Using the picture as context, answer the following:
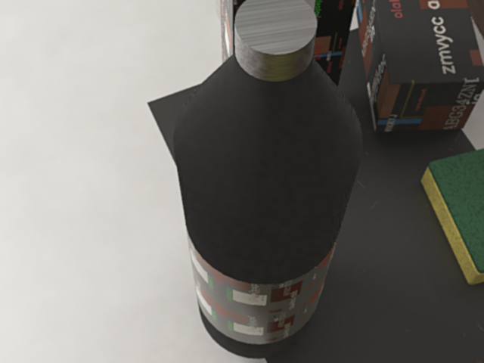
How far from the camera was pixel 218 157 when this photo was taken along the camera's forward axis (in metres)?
0.294

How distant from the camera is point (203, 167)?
0.302 m

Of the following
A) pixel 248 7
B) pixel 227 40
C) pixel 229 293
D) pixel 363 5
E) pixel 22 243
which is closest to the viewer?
pixel 248 7

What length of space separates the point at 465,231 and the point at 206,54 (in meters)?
0.279

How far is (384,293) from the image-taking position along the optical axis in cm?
53.2

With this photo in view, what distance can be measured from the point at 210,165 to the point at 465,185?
1.007 ft

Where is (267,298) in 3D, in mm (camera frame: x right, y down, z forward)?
(14, 65, 391)

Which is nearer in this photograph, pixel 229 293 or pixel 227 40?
pixel 229 293

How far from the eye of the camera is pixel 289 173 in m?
0.291

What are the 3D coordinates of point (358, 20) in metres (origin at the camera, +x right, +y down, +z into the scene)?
(0.109, -0.151, 0.656)

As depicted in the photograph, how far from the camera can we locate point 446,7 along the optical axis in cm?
57.9

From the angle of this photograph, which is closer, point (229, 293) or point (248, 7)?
point (248, 7)

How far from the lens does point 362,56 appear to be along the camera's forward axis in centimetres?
64.1

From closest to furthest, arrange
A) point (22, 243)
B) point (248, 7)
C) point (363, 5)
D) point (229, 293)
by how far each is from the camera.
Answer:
point (248, 7), point (229, 293), point (22, 243), point (363, 5)

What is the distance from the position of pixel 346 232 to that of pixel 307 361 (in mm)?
108

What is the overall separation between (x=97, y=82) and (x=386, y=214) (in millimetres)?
278

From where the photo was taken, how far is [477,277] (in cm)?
52.0

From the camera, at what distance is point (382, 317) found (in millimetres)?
523

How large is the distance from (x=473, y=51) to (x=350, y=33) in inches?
5.21

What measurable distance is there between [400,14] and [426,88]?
0.071 meters

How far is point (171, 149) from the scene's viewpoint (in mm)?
593

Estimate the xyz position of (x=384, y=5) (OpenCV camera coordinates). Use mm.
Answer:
(118, -146, 579)

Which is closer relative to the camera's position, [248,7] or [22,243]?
[248,7]
